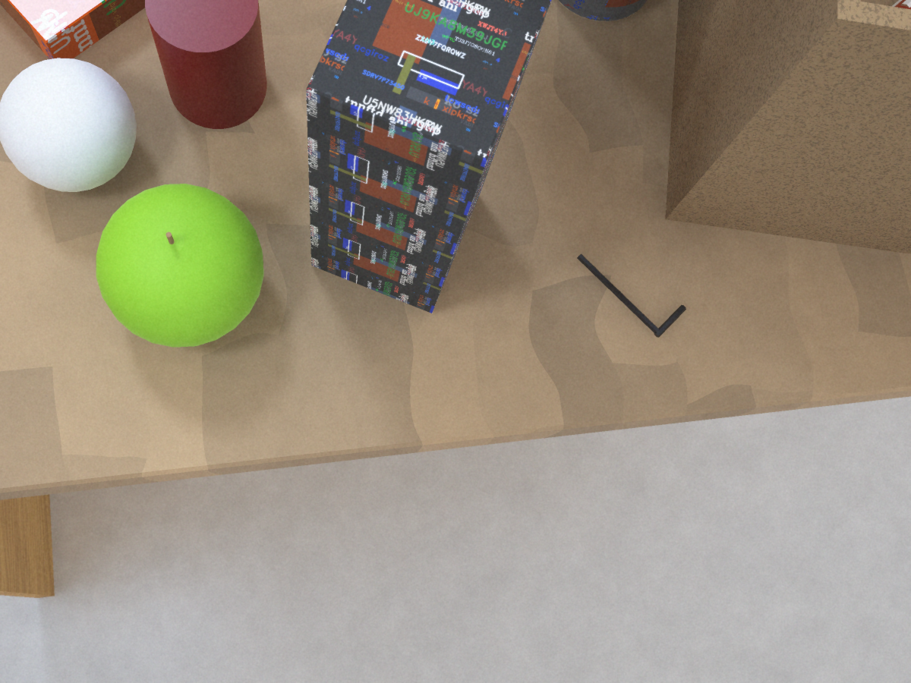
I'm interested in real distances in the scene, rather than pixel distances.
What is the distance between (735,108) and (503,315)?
0.534ft

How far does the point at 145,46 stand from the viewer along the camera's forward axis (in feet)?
2.05

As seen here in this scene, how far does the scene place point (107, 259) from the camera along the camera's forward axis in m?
0.53

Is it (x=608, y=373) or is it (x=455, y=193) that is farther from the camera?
(x=608, y=373)

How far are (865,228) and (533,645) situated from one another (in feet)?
3.15

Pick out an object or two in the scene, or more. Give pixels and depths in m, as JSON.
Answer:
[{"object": "box", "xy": [409, 133], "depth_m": 0.407}, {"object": "cylinder", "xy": [211, 58], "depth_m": 0.541}]

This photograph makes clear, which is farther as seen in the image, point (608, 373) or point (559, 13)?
point (559, 13)

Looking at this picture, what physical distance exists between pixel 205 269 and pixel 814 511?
3.976 feet

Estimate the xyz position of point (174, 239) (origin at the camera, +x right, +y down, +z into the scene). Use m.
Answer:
(-0.130, -0.047, 0.524)

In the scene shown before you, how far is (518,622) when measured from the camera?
1.46 m

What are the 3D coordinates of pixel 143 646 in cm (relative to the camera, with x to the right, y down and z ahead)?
(-38.7, 37.8, 140.1)

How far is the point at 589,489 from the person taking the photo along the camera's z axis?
1.51m

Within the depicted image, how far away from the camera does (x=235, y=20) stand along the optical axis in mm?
540

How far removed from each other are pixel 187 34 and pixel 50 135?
82 mm

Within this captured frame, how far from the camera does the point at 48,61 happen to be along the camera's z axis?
0.56 metres

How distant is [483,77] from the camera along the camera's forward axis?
412mm

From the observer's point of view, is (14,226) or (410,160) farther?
(14,226)

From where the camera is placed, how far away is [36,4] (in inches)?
23.26
